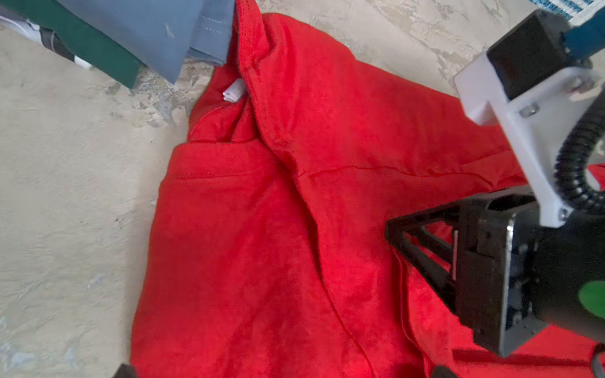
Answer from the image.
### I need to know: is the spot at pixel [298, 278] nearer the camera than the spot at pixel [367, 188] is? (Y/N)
Y

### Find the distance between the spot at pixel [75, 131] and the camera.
about 18.0 centimetres

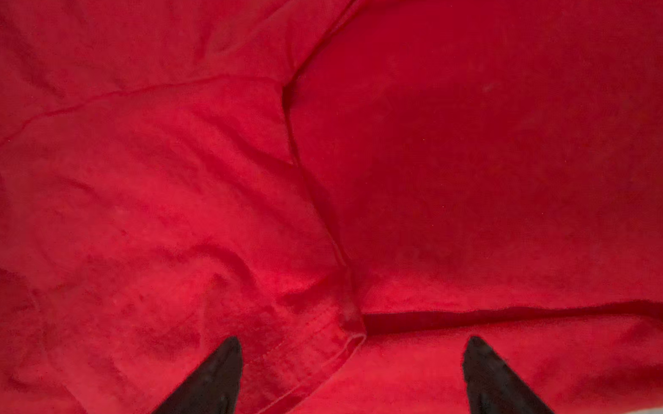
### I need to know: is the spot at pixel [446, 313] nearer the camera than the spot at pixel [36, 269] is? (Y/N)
Y

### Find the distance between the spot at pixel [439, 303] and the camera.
about 15.4 centimetres

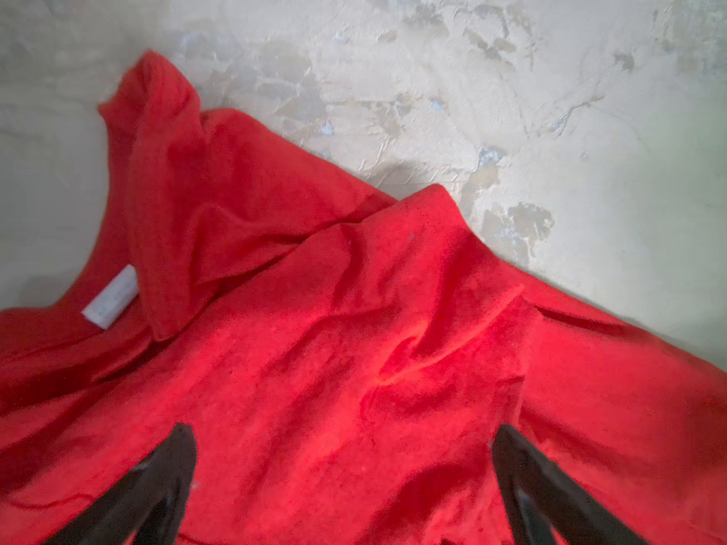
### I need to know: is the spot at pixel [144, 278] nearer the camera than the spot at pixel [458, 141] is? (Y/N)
Y

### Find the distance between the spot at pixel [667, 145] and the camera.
about 26.9 centimetres

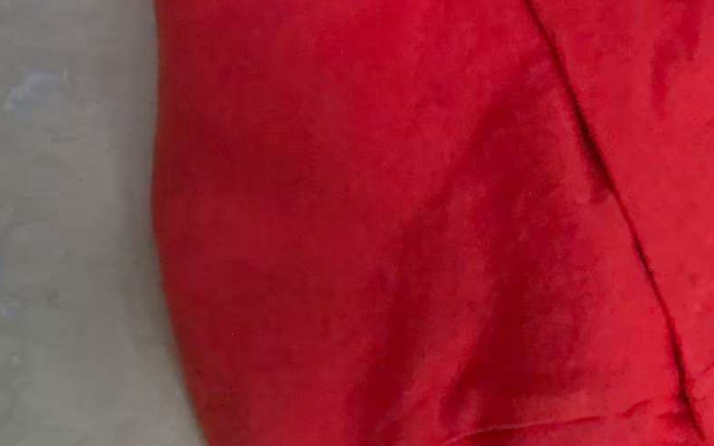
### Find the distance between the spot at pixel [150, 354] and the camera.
about 14.2 centimetres

